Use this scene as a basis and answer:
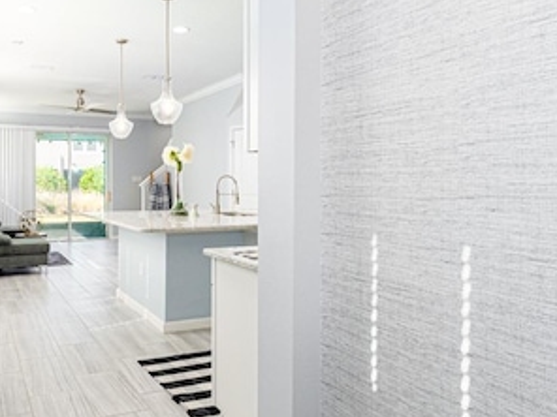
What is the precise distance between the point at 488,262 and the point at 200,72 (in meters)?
6.13

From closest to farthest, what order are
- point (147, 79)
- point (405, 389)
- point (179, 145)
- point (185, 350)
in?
point (405, 389), point (185, 350), point (147, 79), point (179, 145)

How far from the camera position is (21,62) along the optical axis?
563 centimetres

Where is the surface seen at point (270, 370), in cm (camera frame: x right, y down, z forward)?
(-5, 58, 184)

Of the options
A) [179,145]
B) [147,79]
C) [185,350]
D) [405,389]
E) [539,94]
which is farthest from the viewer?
[179,145]

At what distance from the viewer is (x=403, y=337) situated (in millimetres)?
1489

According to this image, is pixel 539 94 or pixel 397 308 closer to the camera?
pixel 539 94

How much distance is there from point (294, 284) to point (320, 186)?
13.4 inches

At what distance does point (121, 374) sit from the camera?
2.97 m

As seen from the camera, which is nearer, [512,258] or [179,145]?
[512,258]

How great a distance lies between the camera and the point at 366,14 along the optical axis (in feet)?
5.13

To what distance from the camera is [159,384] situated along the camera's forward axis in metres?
2.89

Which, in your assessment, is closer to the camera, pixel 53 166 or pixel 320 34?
pixel 320 34

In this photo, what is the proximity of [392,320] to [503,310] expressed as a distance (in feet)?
1.08

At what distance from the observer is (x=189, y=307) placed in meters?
3.95

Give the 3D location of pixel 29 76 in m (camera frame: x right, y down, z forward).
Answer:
(-3.55, -1.89, 6.30)

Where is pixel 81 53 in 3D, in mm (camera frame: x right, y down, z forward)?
(-2342, -1848, 5376)

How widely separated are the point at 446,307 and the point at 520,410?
0.26 meters

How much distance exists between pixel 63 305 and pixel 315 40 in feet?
12.9

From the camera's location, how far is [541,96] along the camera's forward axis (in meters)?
1.18

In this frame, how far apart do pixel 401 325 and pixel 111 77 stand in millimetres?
6232

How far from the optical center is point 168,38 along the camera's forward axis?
5.02m

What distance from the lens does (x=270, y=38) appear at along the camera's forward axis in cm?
177
